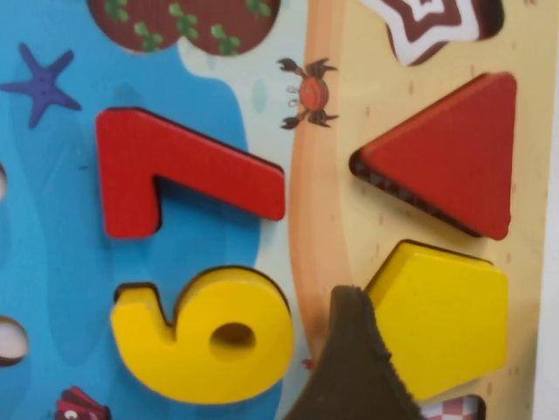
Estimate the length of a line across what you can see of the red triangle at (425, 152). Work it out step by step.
Real size ~ 3.2 cm
Opposite edges: (360, 149), (511, 156)
Size in the image = sqrt((511 - 360)**2 + (156 - 149)**2) = 151 px
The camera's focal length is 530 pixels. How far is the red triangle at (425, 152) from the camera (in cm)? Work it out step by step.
Depth = focal length * real size / size in the image = 530 * 3.2 / 151 = 11.2 cm
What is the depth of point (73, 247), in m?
0.117
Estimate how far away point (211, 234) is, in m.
0.118
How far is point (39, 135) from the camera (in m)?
0.112
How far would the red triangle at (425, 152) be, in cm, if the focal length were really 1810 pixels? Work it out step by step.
Depth = focal length * real size / size in the image = 1810 * 3.2 / 151 = 38.4 cm
